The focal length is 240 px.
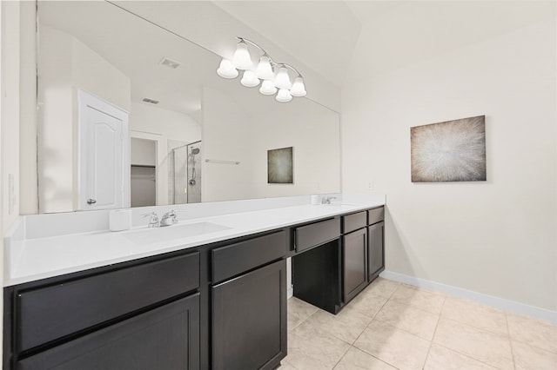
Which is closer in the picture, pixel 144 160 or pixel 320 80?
pixel 144 160

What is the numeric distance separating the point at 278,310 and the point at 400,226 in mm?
1814

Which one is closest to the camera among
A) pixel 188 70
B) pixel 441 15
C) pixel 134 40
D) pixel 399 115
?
pixel 134 40

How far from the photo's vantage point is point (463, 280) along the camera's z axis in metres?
2.21

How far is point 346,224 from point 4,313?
1.85 meters

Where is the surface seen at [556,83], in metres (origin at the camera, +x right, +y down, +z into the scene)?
(2.09, -0.76, 1.79)

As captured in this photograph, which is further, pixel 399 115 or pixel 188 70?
pixel 399 115

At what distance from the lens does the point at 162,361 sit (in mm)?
862

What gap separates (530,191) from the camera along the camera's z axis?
1.89m

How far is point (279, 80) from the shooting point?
212cm

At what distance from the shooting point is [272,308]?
1290 millimetres

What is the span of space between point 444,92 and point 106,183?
2.81m

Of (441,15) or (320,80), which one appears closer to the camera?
(441,15)

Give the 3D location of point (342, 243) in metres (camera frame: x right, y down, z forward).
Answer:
(0.51, 0.47, 1.92)

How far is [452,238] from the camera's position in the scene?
7.41ft

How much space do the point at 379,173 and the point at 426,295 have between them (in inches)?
50.5

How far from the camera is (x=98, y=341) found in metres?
0.72

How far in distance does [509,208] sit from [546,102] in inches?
33.5

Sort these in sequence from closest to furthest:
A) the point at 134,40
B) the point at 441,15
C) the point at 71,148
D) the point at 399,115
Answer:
1. the point at 71,148
2. the point at 134,40
3. the point at 441,15
4. the point at 399,115

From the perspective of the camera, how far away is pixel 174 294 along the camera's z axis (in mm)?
892

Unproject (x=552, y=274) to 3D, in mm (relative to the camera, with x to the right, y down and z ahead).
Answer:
(2099, 691, 1830)

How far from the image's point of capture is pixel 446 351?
1514mm

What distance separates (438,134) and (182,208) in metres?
2.35
